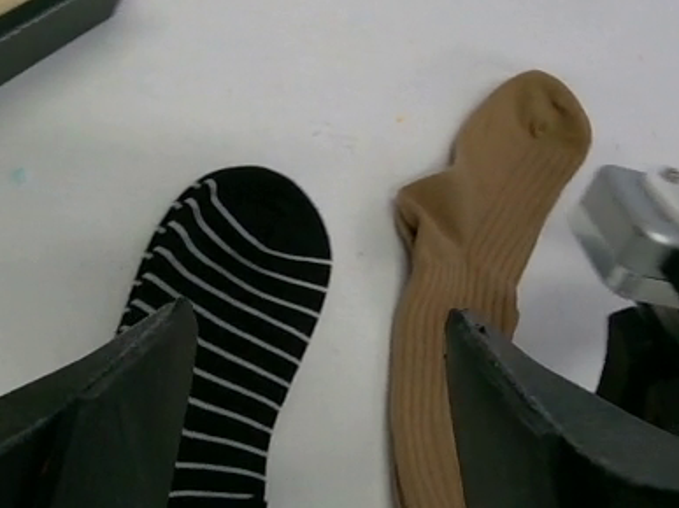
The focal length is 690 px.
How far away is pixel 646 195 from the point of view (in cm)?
19.8

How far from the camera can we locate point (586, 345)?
0.429 m

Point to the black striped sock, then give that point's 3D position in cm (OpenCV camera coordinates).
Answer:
[228, 342], at (-4.6, 3.7, 28.7)

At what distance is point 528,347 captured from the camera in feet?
1.301

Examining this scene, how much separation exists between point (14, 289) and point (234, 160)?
113 millimetres

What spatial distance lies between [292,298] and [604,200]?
14.7 centimetres

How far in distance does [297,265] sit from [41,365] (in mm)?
115

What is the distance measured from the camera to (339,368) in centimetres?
32.0

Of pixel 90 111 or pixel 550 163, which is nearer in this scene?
pixel 90 111

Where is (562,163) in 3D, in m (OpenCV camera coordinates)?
(0.141, -0.057, 0.432)

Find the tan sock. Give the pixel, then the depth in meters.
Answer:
(483, 274), 0.389 meters

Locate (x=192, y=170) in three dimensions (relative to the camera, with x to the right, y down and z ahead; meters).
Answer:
(-0.065, -0.037, 0.305)

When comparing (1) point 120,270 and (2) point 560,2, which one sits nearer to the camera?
(1) point 120,270

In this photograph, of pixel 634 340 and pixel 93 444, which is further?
pixel 634 340

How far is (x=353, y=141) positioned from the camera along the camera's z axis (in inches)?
14.33

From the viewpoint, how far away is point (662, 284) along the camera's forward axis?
0.193m

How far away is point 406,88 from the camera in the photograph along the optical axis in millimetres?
399

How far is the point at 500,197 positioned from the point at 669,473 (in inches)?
13.77

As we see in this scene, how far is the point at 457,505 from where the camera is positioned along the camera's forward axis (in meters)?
0.312
